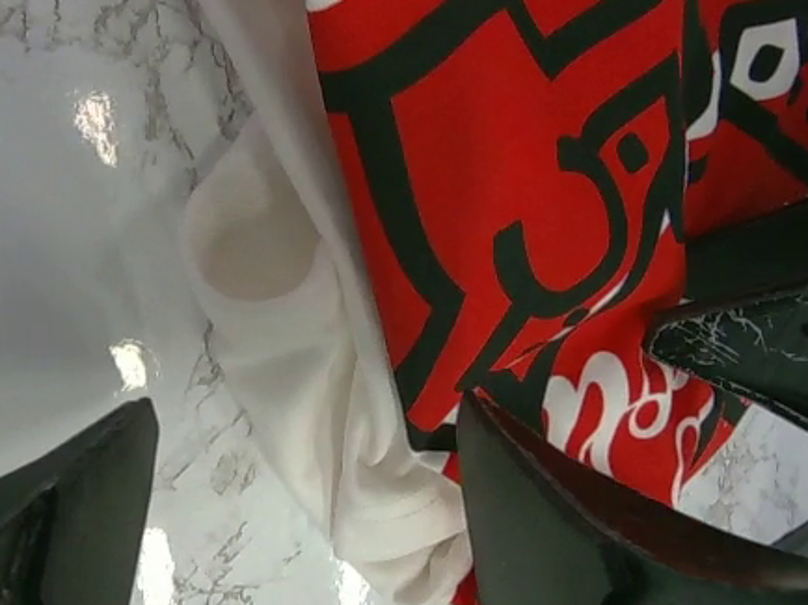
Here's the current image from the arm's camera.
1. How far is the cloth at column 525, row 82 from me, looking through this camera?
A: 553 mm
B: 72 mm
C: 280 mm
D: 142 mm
D
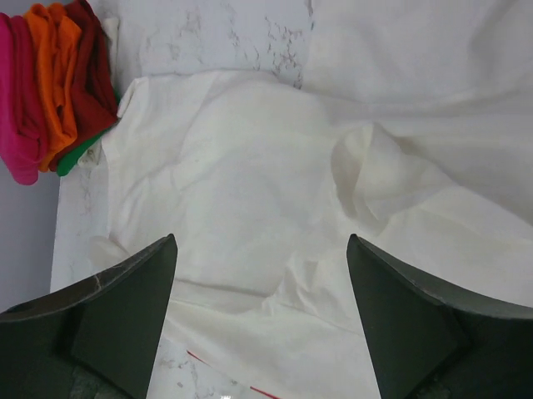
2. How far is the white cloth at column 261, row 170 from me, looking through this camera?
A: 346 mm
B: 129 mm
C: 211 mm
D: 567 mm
A
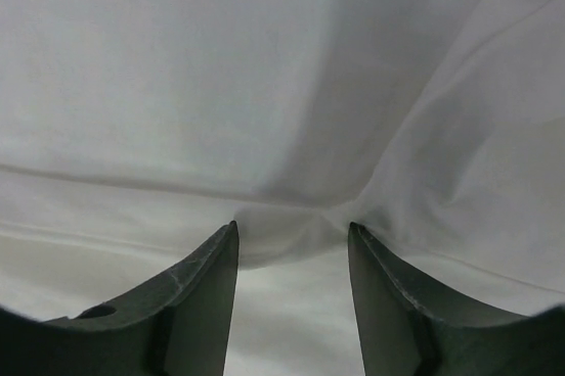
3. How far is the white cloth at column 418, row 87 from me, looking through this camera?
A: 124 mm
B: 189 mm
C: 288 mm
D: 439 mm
A
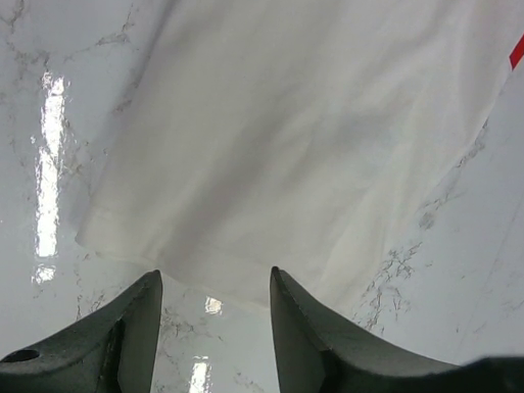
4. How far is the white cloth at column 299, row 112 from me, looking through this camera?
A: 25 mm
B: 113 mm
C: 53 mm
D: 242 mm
D
